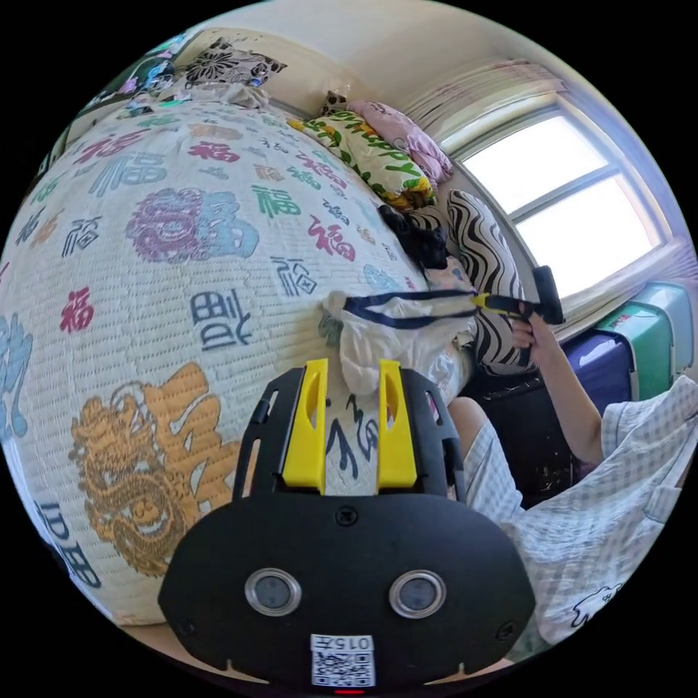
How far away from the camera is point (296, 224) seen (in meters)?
0.346

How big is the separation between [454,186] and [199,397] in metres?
1.838

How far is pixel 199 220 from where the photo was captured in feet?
0.681

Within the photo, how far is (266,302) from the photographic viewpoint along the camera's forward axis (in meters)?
0.249

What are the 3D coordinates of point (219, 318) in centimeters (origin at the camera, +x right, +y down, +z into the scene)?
(-14.9, -4.3, 20.1)

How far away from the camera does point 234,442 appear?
174 mm

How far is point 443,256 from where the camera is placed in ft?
2.479

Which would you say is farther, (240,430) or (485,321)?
(485,321)

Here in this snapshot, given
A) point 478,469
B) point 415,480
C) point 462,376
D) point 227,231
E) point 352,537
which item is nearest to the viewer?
point 352,537

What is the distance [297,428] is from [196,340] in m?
0.179

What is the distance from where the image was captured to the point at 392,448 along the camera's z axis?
71mm

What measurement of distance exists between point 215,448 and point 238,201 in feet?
1.277

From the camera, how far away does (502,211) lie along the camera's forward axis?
1034 millimetres

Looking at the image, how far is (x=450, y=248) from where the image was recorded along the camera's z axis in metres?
0.975

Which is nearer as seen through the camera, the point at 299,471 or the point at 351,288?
the point at 299,471

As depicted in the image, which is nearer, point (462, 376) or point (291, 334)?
point (291, 334)

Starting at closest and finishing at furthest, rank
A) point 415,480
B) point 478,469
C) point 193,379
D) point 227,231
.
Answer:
point 415,480
point 193,379
point 227,231
point 478,469

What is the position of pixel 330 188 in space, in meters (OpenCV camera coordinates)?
(-0.066, -0.531, 0.516)

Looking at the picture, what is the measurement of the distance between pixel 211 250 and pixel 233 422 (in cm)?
22.1

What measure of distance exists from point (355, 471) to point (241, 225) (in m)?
0.409

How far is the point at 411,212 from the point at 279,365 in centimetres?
136.0

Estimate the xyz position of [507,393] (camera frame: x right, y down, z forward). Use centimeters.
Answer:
(68.5, 16.4, 72.7)

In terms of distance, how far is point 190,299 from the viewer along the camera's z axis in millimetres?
183
